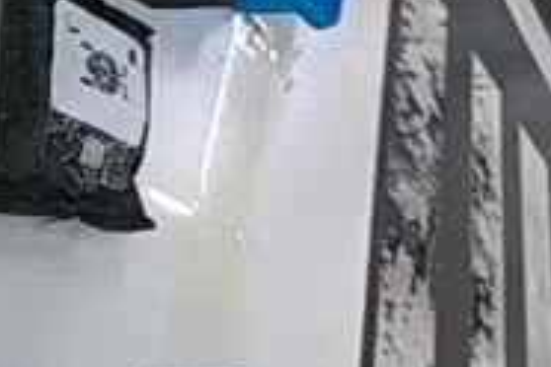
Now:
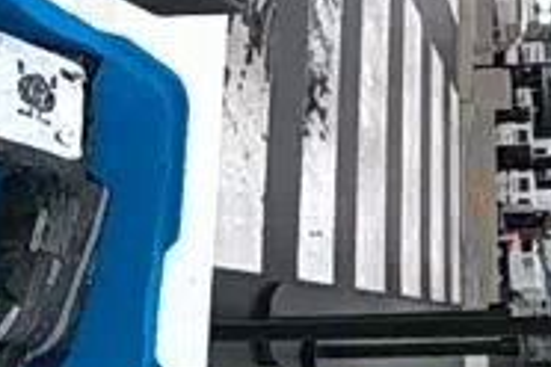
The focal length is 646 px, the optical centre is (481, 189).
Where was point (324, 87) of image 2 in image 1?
[489, 304]
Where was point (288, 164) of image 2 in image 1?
out of view
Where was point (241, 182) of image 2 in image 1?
out of view
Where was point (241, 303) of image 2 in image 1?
out of view
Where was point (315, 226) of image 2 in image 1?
out of view
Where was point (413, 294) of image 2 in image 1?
out of view
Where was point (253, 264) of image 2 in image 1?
out of view
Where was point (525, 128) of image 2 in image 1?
out of view
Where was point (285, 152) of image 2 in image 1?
out of view
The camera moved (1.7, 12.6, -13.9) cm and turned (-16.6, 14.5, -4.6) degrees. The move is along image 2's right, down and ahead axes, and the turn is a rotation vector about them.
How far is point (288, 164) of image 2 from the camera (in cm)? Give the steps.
In image 1: out of view, so can't triangulate
Depth ≈ 257.3 cm
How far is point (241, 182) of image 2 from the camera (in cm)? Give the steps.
In image 1: out of view, so can't triangulate
Depth ≈ 219.5 cm
